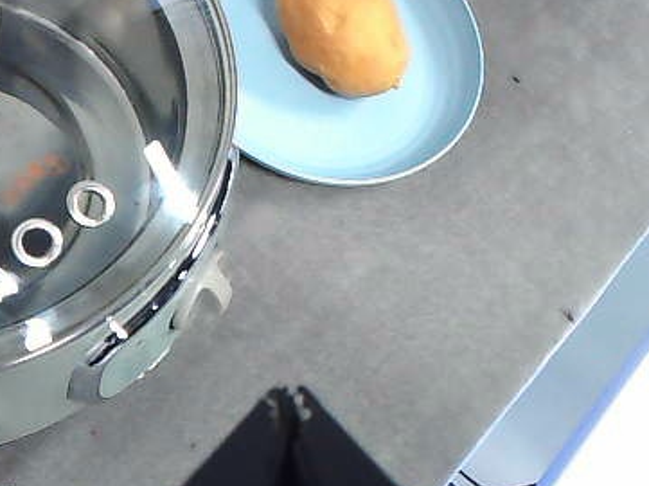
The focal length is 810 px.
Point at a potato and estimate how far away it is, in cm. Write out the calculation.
Position in the image: (340, 24)
Edge pixels: (288, 40), (393, 2)
Apparent size = √((393 - 288)² + (40 - 2)²) = 112 px
True size ≈ 6.3 cm
Depth = focal length × true size / apparent size = 810 × 6.3 / 112 = 45.6 cm
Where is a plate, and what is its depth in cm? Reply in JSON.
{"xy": [317, 135], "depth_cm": 47.8}
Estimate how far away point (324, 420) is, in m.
0.116
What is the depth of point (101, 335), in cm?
28.9
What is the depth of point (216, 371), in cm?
41.8
